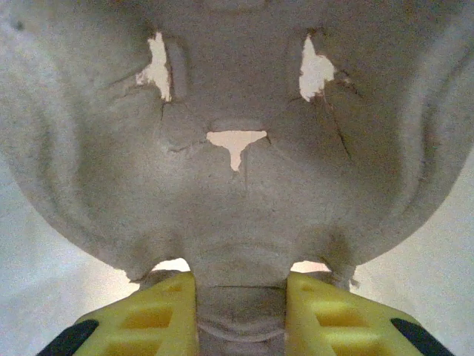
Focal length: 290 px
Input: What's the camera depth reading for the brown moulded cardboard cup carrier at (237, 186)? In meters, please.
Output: Approximately 0.096 meters.
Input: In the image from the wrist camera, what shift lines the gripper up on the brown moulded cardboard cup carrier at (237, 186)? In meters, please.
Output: It needs 0.002 meters to the left and 0.028 meters up.
